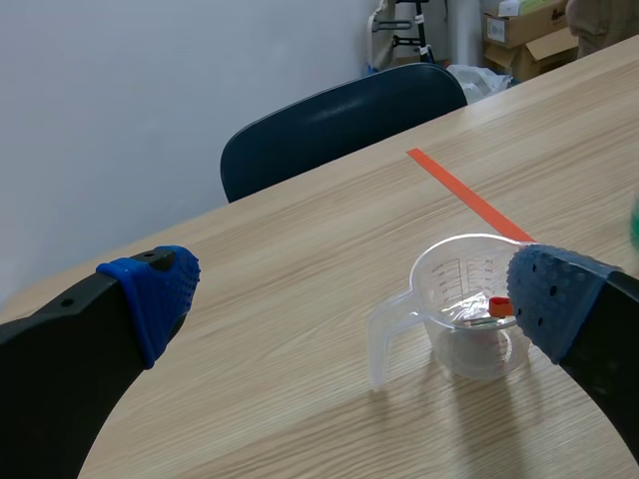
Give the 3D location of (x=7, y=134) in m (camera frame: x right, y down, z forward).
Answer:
(-0.473, -0.170, 0.582)

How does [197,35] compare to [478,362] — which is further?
[197,35]

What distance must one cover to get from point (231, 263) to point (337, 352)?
0.690 feet

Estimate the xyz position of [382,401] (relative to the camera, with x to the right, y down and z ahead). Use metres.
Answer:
(0.049, 0.127, 0.320)

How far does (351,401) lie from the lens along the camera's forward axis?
1.073ft

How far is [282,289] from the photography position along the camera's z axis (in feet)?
1.474

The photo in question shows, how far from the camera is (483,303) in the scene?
345 millimetres

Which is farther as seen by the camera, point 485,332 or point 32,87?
point 32,87

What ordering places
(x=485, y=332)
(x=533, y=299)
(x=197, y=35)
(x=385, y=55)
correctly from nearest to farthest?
(x=533, y=299), (x=485, y=332), (x=197, y=35), (x=385, y=55)

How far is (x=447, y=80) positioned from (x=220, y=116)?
0.609 metres

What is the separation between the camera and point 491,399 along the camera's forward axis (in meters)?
0.298

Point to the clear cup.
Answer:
(454, 300)

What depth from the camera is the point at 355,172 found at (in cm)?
59.4

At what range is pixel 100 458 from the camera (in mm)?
349

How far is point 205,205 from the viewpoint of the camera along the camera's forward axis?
38.44 inches

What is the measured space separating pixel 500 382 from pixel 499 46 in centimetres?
241.1

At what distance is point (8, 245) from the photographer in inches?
22.81

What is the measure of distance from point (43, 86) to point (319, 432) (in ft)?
2.253
